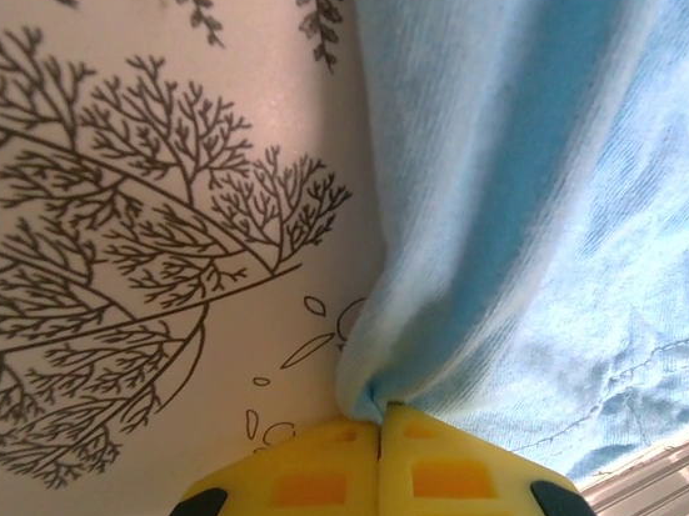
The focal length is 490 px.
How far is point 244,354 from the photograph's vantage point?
0.238 feet

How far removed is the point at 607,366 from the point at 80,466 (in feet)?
0.350

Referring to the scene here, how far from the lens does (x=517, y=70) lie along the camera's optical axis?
0.201 ft

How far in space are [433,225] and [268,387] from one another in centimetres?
3.7

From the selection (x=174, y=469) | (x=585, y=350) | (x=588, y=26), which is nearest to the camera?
(x=588, y=26)

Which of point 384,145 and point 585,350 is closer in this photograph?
point 384,145

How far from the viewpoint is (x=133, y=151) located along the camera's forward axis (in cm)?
5.2

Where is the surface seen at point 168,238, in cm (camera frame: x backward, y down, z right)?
(-5.9, -0.2, -2.1)

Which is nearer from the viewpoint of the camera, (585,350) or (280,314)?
(280,314)

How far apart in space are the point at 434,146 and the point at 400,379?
1.61 inches

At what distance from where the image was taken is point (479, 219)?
71mm

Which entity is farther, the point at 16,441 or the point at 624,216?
the point at 624,216

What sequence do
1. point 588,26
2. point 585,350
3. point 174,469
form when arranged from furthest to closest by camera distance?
point 585,350
point 174,469
point 588,26

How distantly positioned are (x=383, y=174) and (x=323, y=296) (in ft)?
0.068

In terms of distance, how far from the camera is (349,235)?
0.069m

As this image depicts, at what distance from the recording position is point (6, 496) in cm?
6.9

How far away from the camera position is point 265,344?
73 millimetres

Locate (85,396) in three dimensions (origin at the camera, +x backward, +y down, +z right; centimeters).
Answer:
(-6.6, 1.8, -3.4)

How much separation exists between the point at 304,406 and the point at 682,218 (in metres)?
0.084

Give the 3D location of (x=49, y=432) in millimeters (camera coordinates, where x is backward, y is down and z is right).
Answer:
(-66, 23, -39)

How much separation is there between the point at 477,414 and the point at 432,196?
0.053 metres

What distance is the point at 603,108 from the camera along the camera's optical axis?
62 mm

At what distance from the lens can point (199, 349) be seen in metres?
0.069
